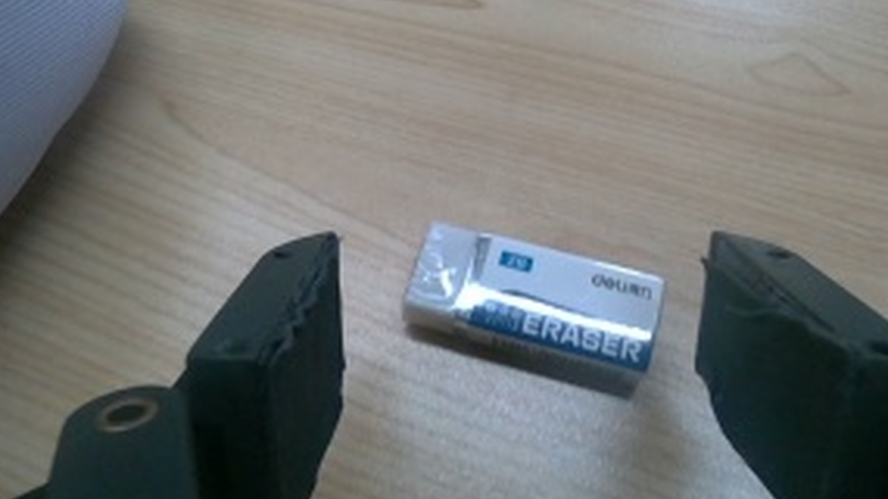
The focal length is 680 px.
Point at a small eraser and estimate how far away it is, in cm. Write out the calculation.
Location: (559, 307)
Opposite edges: (417, 275), (655, 334)
Size in the image = √((655 - 417)² + (334 - 275)²) = 245 px
Physical size ≈ 4.2 cm
Distance from the camera = focal length · physical size / size in the image = 680 · 4.2 / 245 = 11.7 cm
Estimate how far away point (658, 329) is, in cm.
12.5
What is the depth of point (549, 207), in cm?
13.6
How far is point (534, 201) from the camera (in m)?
0.137
